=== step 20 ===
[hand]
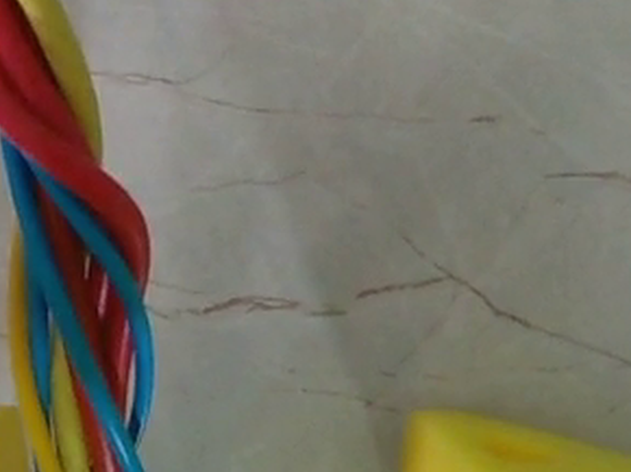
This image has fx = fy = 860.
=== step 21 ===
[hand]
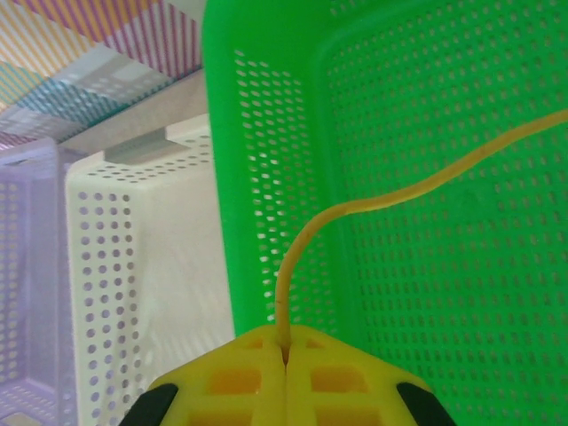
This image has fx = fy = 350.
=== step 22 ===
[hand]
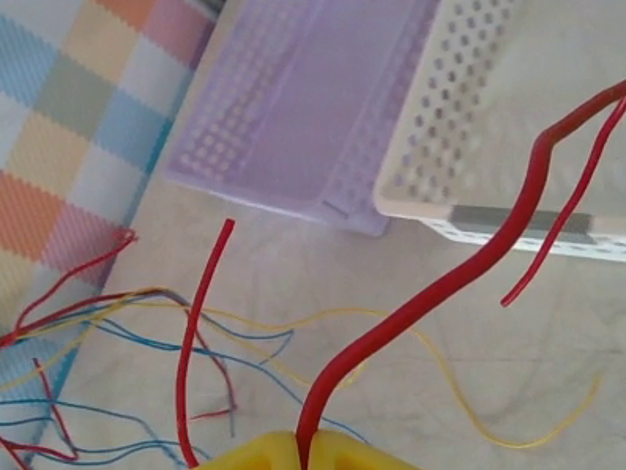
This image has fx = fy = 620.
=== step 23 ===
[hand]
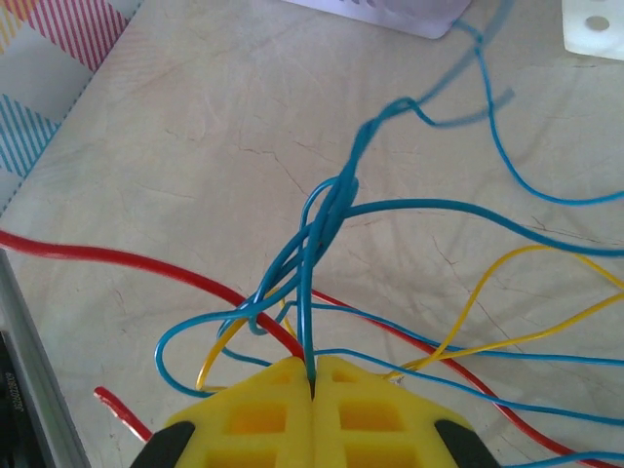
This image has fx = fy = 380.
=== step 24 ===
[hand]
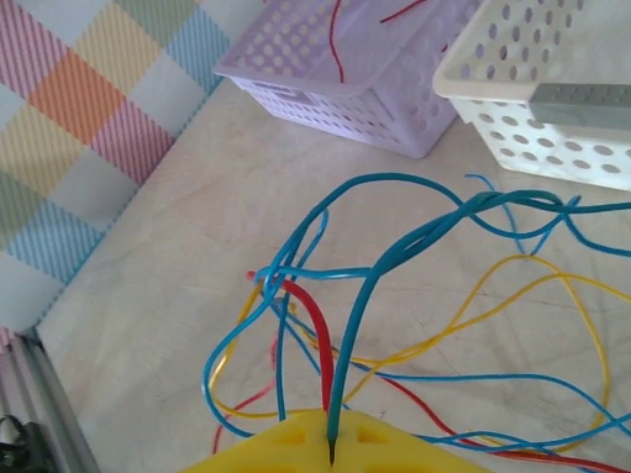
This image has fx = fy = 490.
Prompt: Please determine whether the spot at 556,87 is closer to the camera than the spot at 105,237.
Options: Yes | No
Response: Yes

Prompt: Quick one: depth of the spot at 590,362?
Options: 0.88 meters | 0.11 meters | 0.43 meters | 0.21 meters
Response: 0.21 meters

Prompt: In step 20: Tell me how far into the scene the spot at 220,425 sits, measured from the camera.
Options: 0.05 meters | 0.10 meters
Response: 0.10 meters

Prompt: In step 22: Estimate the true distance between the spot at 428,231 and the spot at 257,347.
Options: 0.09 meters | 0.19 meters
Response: 0.19 meters

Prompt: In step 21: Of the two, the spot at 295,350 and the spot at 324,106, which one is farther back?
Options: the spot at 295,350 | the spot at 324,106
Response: the spot at 324,106

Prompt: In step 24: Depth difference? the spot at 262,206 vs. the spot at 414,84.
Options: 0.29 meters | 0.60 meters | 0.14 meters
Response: 0.14 meters

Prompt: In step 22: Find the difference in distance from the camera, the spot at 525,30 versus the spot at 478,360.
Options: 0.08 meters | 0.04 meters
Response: 0.08 meters

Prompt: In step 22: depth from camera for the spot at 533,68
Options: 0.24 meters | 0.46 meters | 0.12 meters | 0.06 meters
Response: 0.46 meters

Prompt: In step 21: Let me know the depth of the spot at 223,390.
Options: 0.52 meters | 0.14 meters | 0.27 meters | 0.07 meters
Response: 0.07 meters

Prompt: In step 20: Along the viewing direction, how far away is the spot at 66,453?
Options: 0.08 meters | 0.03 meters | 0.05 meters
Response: 0.08 meters

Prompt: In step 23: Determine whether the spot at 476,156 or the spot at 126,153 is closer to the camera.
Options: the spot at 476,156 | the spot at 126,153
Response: the spot at 476,156

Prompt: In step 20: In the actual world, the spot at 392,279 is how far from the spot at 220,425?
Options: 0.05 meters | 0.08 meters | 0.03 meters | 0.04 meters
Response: 0.03 meters

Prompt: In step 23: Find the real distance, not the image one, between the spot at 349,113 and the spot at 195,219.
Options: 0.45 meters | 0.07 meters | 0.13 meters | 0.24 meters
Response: 0.13 meters

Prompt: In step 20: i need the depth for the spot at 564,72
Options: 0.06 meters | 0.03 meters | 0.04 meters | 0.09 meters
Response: 0.09 meters

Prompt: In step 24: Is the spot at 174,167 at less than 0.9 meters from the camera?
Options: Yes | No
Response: Yes

